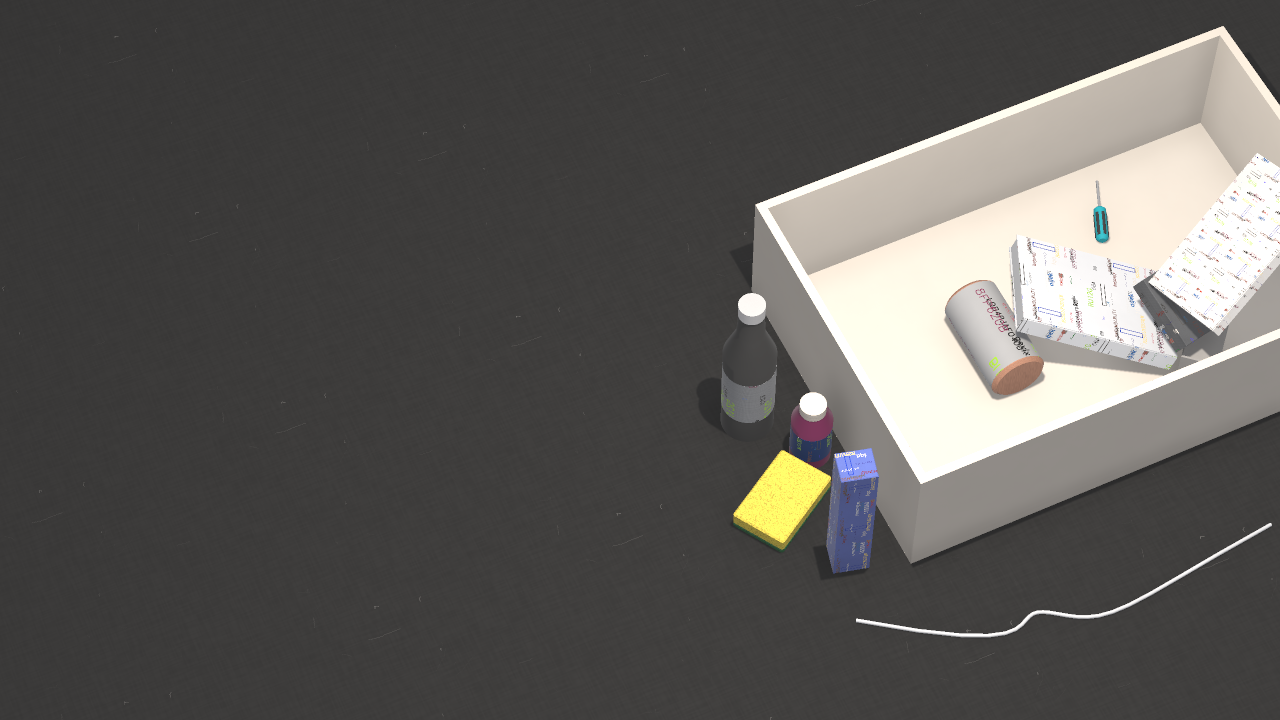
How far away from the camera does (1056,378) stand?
388.0 cm

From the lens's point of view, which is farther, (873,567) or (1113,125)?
(1113,125)

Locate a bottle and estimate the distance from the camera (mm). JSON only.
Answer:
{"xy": [811, 430], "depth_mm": 3757}

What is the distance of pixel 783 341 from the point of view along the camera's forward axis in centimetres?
390.4

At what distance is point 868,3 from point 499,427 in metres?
0.75

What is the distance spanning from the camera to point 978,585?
12.261 feet

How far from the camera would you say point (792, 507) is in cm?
376.3

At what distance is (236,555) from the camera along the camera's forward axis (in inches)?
148.06

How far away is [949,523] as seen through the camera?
371.5 centimetres

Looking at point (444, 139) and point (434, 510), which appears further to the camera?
point (444, 139)

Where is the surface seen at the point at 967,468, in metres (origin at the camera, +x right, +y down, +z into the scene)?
(0.348, 0.115, 3.629)

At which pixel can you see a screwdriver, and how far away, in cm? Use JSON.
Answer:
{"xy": [1100, 220], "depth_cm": 398.1}

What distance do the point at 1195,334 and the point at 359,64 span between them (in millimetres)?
1062

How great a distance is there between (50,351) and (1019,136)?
3.727 feet

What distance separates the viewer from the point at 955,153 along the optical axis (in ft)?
12.76

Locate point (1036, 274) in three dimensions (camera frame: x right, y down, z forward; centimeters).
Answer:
(44.7, -9.6, 385.5)

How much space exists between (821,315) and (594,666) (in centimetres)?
45.4

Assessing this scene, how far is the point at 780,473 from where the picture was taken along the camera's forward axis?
378.7cm
